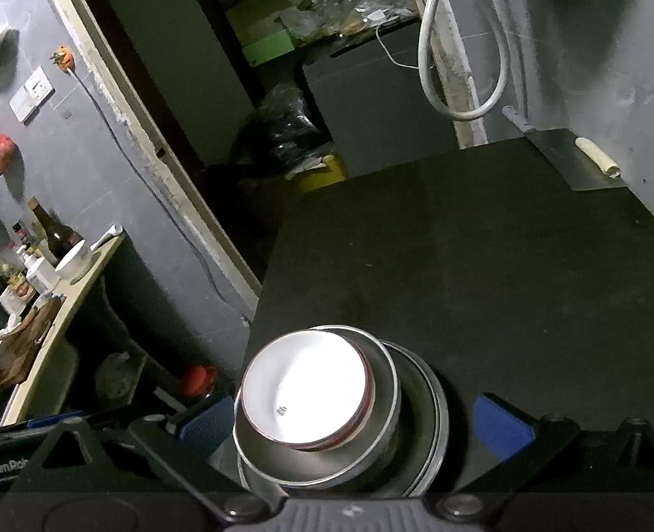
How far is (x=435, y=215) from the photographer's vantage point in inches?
18.20

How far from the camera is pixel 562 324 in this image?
0.278 m

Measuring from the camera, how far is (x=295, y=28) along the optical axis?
5.483ft

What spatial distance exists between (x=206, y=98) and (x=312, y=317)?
1744mm

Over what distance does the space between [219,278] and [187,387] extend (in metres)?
0.445

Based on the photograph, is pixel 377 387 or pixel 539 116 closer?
pixel 377 387

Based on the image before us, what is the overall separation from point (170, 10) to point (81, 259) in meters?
1.425

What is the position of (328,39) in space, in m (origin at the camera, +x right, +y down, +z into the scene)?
(-0.016, -1.184, 1.712)

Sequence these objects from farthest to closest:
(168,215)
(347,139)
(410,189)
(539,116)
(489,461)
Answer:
1. (347,139)
2. (168,215)
3. (539,116)
4. (410,189)
5. (489,461)

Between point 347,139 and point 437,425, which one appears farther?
point 347,139

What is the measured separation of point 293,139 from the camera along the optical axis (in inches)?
68.89

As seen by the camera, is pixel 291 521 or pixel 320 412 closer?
pixel 291 521

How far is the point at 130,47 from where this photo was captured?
31.60 inches

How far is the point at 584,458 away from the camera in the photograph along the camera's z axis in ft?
0.202

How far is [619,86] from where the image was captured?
0.303 meters

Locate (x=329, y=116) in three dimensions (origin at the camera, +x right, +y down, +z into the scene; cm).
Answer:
(0.0, -49.5, 118.0)

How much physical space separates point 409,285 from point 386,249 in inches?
2.87

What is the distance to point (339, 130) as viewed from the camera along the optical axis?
120.8 cm

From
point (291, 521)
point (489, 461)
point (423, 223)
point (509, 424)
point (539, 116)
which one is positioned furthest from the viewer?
point (539, 116)

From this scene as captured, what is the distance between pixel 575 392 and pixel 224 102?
6.681ft

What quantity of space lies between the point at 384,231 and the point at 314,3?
70.45 inches

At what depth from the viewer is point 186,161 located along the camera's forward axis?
39.02 inches

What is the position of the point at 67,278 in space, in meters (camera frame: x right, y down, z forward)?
(-0.743, 0.013, 0.890)
